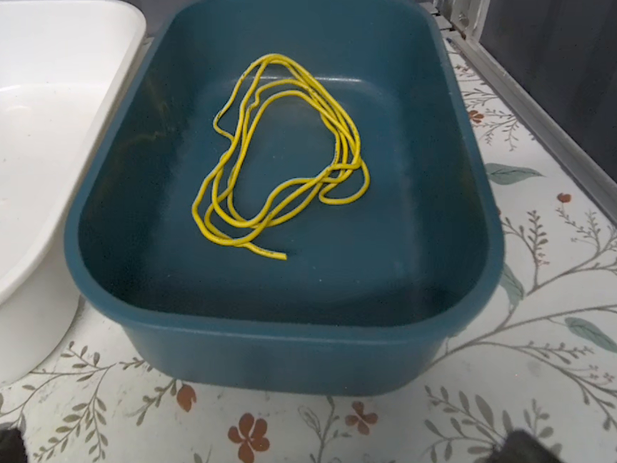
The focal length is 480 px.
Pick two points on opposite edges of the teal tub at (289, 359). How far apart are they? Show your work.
True size ~ 16.4 cm
Edge pixels: (77, 192), (491, 192)
Size in pixels = 491 - 77 = 414 px
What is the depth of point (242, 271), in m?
0.239
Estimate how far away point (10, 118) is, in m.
0.339
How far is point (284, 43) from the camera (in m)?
0.339
